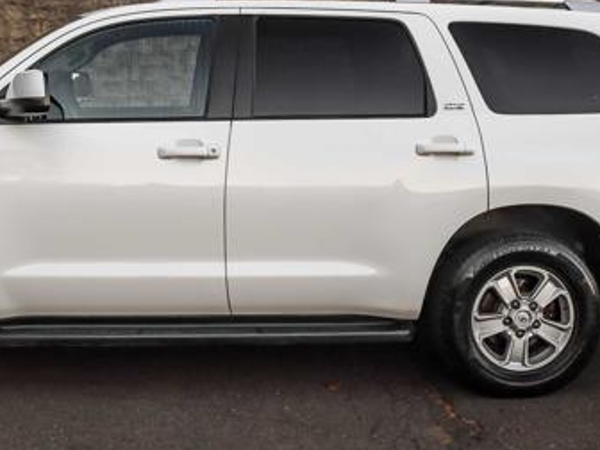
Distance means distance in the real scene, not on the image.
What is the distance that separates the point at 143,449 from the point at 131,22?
200 centimetres

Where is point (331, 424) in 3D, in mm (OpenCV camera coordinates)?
(135, 885, 4741)

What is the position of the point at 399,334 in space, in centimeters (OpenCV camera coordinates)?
(46, 51, 502)

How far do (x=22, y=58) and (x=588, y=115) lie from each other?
8.85 ft

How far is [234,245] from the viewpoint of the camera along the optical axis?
4.82 metres

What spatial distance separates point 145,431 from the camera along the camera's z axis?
456 cm

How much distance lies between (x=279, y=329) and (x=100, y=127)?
49.3 inches

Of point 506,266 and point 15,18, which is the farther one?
point 15,18

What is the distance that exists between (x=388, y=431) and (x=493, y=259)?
3.07 ft

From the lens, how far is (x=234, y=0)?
5077 mm

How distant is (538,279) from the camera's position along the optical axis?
16.6 feet

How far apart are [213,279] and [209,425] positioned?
2.16 feet

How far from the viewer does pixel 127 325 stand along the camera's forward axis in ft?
16.0

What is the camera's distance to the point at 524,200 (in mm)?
5012

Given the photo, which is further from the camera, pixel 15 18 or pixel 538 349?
pixel 15 18

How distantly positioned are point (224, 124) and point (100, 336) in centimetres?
113

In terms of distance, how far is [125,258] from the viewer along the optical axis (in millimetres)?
4773

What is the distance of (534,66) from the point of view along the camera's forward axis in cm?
517

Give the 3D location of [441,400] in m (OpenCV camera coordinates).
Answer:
(0.67, 0.83, 5.11)

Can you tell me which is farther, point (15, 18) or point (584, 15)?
point (15, 18)

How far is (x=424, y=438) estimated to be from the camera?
4.60 meters
